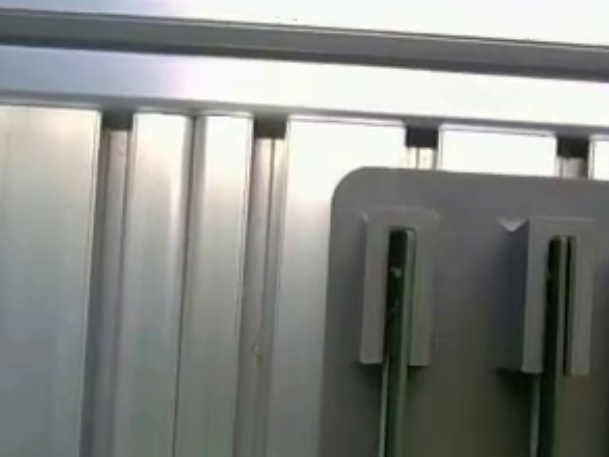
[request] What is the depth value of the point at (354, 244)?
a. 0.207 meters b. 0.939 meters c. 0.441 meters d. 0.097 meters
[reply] a
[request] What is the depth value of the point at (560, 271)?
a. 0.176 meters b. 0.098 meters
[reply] a
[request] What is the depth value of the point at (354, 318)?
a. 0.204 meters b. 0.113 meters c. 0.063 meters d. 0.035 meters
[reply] a
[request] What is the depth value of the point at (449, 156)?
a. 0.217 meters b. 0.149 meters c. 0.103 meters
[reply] a
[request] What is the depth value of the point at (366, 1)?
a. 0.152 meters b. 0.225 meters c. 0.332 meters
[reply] b
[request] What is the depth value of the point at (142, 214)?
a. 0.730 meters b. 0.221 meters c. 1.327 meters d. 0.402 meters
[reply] b
